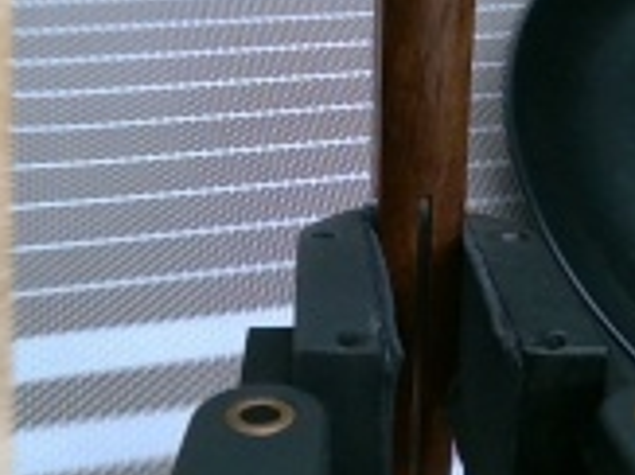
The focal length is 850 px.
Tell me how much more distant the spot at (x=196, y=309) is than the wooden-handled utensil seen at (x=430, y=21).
120 millimetres.
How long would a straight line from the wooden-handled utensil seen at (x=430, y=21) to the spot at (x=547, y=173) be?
138 millimetres.
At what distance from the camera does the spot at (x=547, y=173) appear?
219 millimetres.
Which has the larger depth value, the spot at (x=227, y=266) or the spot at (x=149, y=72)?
The spot at (x=149, y=72).
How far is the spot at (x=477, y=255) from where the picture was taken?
95 millimetres.
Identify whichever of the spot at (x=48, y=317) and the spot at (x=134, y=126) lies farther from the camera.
The spot at (x=134, y=126).
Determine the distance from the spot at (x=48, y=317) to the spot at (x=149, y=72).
83 millimetres.
